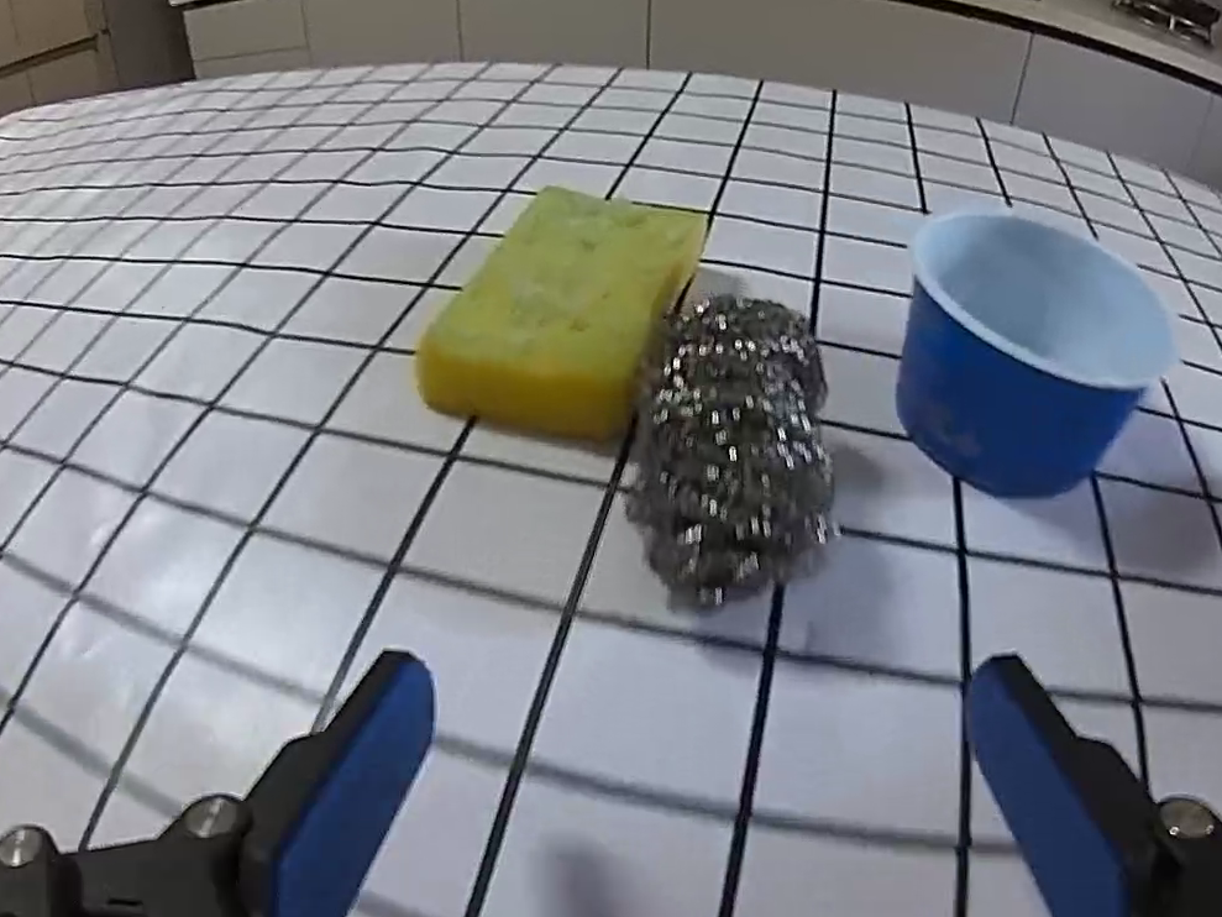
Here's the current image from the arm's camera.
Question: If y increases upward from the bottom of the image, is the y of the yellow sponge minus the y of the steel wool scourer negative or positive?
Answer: positive

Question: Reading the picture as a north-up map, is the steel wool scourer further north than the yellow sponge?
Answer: no

